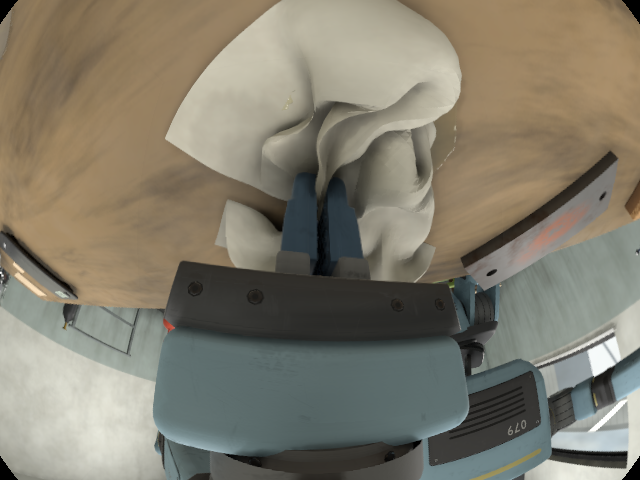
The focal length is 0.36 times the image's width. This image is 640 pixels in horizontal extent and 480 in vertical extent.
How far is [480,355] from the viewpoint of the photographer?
0.524 meters

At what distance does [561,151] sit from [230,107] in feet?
0.695

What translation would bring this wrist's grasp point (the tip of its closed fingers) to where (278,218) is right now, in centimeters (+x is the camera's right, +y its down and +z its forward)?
(-2.3, 0.8, 1.8)

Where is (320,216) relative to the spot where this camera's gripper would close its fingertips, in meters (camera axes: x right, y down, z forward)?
(0.004, 0.011, -0.018)

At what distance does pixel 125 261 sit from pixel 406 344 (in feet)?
0.874

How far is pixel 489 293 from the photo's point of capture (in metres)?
0.649

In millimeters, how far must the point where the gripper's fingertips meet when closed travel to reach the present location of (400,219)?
58

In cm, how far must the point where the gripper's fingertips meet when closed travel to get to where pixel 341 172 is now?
2.4

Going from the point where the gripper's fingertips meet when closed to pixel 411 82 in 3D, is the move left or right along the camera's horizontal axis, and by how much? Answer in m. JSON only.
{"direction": "right", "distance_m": 0.029}

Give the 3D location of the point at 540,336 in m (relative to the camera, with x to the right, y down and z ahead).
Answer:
(2.067, 0.904, 1.341)

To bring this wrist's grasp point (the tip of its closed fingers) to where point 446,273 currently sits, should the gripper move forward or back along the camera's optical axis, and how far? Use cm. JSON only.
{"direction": "forward", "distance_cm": 8.3}

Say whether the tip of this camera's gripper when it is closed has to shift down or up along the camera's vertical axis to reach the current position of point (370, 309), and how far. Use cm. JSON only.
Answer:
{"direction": "down", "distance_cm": 4.3}

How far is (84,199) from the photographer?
0.118m

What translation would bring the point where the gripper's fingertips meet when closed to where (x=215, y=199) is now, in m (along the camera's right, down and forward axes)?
(-0.061, -0.003, 0.003)

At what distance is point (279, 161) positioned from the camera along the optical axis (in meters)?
0.100

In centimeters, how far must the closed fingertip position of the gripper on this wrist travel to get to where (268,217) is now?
3.5

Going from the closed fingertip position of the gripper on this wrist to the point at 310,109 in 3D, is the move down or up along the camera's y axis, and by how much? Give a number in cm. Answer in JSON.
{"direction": "up", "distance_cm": 3.3}

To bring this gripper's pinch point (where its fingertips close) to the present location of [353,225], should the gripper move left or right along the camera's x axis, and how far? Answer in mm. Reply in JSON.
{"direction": "right", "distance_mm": 17}

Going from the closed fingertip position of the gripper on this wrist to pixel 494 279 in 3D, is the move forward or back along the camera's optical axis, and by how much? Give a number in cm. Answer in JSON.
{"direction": "forward", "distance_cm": 7.8}

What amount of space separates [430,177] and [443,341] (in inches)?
2.79
